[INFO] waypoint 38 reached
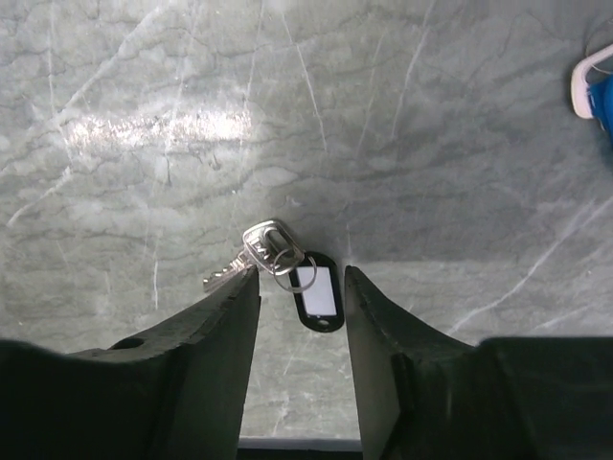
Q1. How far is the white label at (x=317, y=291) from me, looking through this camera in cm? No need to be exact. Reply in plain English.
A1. From where the picture was taken, the white label at (x=317, y=291) is about 17 centimetres away.

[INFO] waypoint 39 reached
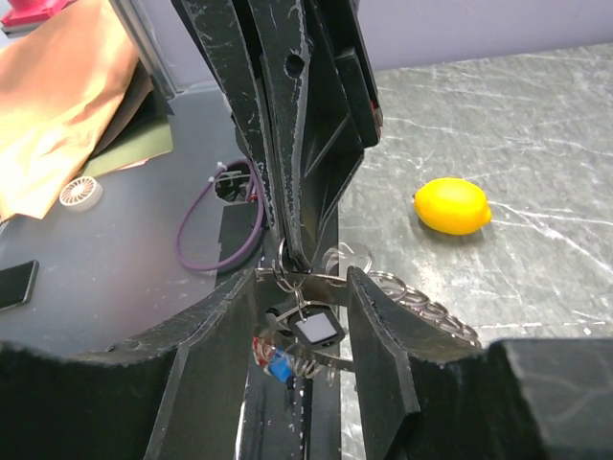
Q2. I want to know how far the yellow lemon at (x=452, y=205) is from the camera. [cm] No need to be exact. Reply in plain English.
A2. The camera sees the yellow lemon at (x=452, y=205) at a depth of 43 centimetres.

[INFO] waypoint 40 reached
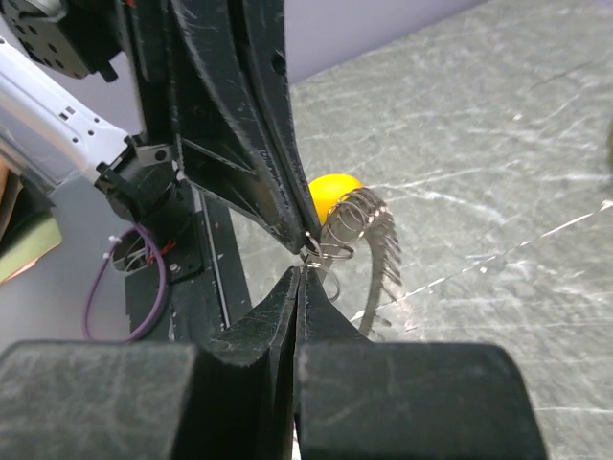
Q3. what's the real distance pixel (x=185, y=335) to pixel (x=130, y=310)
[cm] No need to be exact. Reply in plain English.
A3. In the real scene, pixel (x=185, y=335) and pixel (x=130, y=310) are separated by 10 centimetres, point to point.

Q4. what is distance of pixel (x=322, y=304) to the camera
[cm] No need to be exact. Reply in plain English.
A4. Pixel (x=322, y=304) appears at a camera distance of 10 centimetres.

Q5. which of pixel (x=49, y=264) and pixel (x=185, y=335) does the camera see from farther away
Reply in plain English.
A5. Out of pixel (x=49, y=264) and pixel (x=185, y=335), the one further from the camera is pixel (x=49, y=264).

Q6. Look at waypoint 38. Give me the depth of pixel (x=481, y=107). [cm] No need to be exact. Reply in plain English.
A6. Judging by eye, pixel (x=481, y=107) is 12 centimetres from the camera.

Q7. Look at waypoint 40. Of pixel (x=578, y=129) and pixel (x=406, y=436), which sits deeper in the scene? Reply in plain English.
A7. Seen from the camera, of pixel (x=578, y=129) and pixel (x=406, y=436) the further one is pixel (x=578, y=129).

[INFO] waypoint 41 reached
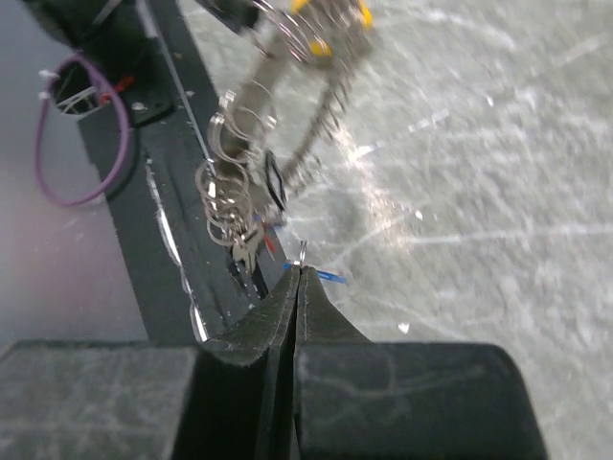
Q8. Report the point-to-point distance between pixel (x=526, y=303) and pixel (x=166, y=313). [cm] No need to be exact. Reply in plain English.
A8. Pixel (x=526, y=303) and pixel (x=166, y=313) sit about 33 centimetres from each other.

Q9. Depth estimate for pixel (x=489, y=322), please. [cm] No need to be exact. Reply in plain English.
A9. In this image, the depth of pixel (x=489, y=322) is roughly 33 centimetres.

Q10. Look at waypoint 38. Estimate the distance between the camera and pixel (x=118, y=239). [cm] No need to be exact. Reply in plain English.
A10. From where the picture was taken, pixel (x=118, y=239) is about 16 centimetres away.

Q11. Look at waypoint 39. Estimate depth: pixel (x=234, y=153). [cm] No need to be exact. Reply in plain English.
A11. Pixel (x=234, y=153) sits 62 centimetres from the camera.

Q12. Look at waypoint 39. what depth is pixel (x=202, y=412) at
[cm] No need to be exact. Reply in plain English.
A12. Pixel (x=202, y=412) has a depth from the camera of 8 centimetres.

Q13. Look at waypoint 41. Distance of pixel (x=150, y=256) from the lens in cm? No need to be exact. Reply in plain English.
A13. From the lens, pixel (x=150, y=256) is about 39 centimetres away.

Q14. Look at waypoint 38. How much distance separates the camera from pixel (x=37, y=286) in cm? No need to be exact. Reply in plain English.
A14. Looking through the camera, pixel (x=37, y=286) is about 18 centimetres away.

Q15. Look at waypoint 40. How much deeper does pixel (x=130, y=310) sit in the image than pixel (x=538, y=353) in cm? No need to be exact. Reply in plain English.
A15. The depth offset of pixel (x=130, y=310) relative to pixel (x=538, y=353) is 15 centimetres.

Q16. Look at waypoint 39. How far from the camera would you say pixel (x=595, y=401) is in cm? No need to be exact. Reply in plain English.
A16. Pixel (x=595, y=401) has a depth from the camera of 3 centimetres.

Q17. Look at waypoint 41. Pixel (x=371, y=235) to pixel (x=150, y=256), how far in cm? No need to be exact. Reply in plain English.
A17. The segment joining pixel (x=371, y=235) and pixel (x=150, y=256) has a length of 23 centimetres.

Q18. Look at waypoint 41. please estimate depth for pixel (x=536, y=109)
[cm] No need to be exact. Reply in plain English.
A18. The depth of pixel (x=536, y=109) is 37 centimetres.

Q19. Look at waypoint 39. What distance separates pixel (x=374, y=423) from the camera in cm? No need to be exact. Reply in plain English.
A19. The distance from the camera to pixel (x=374, y=423) is 8 centimetres.

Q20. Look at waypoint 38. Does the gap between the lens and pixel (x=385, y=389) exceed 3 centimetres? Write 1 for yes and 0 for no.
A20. 1

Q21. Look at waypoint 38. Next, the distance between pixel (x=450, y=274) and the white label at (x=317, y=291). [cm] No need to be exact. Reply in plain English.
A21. Between pixel (x=450, y=274) and the white label at (x=317, y=291), the distance is 6 centimetres.

